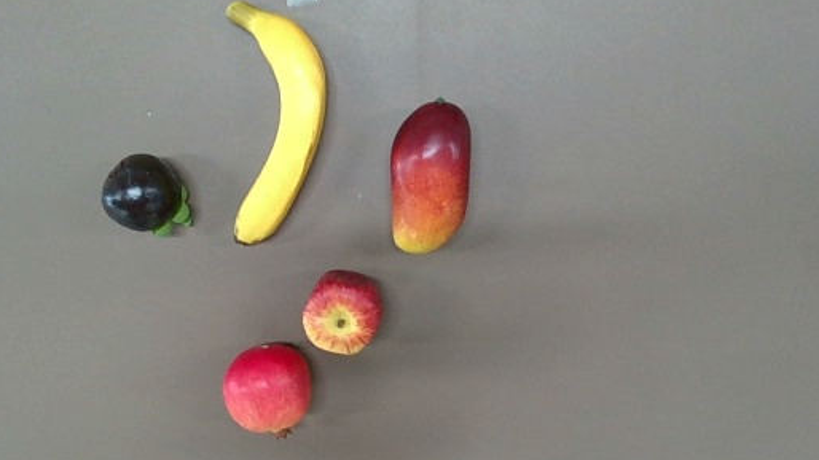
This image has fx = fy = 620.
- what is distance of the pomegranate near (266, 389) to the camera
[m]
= 0.529
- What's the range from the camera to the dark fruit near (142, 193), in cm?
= 49.1
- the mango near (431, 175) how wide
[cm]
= 6.1
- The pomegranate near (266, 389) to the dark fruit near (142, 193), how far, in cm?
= 18.9
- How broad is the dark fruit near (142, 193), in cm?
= 5.6
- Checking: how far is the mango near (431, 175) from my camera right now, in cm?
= 47.1
